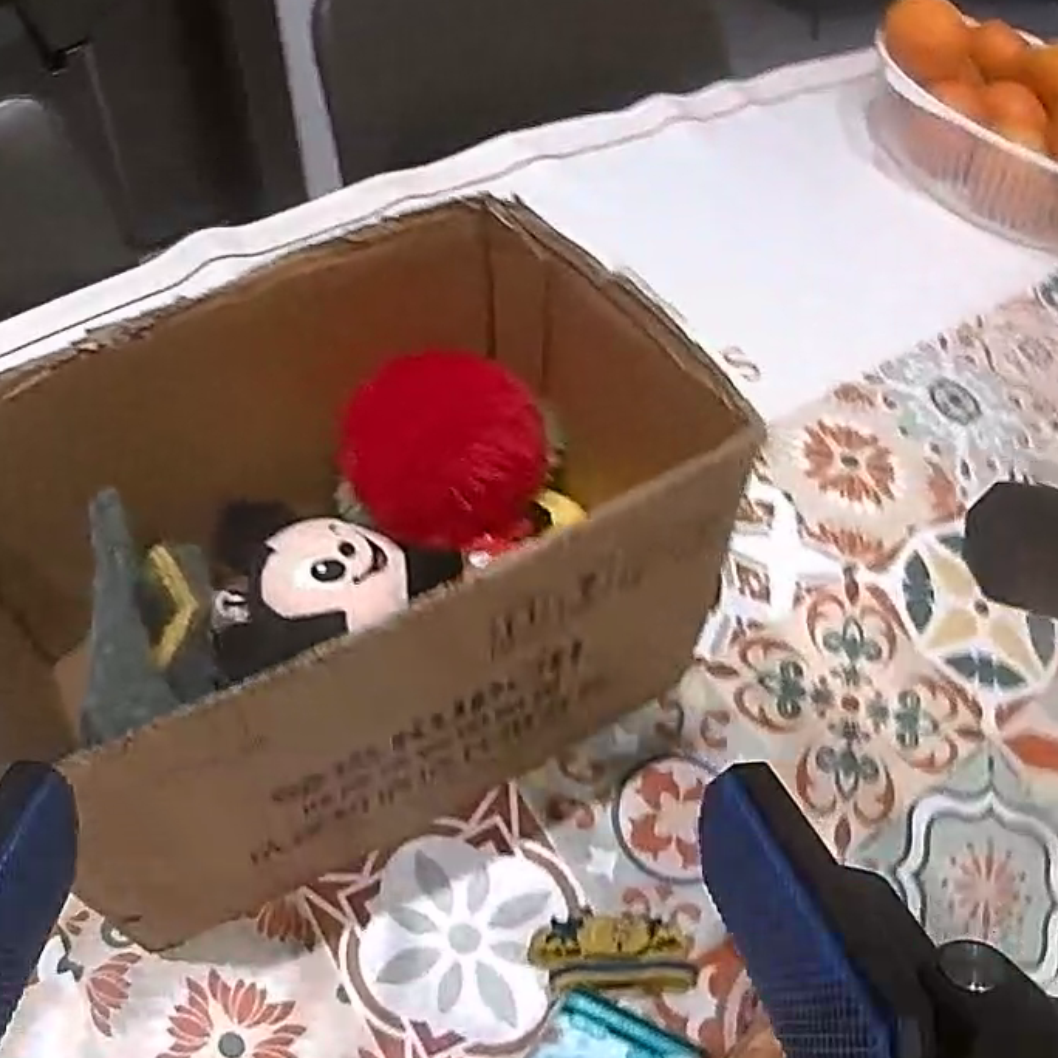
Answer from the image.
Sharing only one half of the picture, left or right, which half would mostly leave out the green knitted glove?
Right.

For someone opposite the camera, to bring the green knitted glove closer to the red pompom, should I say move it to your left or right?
Left.

